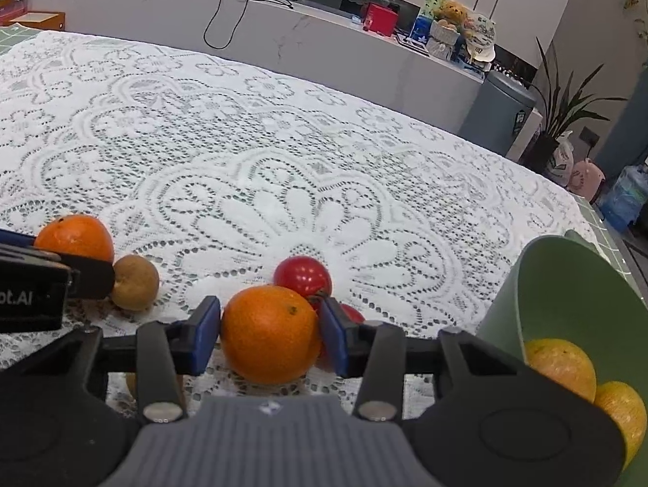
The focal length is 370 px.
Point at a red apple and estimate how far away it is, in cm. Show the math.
Location: (303, 276)
Endpoints: (278, 264), (331, 288)
Size in pixels = sqrt((331 - 278)**2 + (288 - 264)**2) = 58 px
Physical size ~ 3.1 cm
Distance from the camera = focal length * physical size / size in pixels = 370 * 3.1 / 58 = 19.8 cm
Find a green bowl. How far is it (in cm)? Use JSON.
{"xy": [570, 281], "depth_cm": 18.5}
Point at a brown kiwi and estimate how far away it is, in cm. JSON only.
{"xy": [135, 283], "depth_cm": 16.9}
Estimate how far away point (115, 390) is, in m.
0.14
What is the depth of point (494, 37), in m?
1.42
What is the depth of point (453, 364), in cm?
6.9
